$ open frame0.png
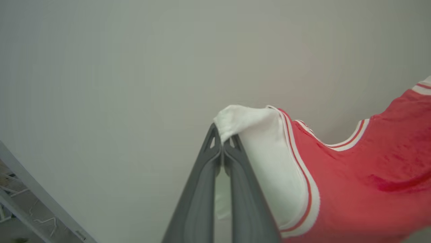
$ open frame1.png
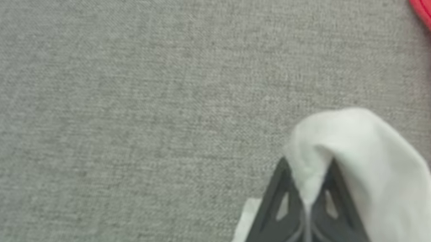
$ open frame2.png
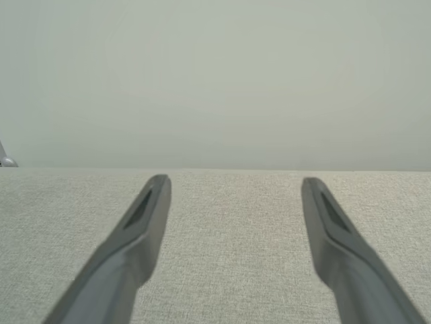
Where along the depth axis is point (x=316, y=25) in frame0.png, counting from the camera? 0.314 m.
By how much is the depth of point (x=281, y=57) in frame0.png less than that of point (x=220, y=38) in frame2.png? 0.269 m.
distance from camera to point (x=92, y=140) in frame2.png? 0.769 m.
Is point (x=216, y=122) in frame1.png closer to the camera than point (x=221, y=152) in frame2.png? Yes.
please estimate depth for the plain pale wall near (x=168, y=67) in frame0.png 0.289 m.
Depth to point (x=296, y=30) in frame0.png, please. 0.311 m.
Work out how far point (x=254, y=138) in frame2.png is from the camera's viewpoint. 0.669 m.
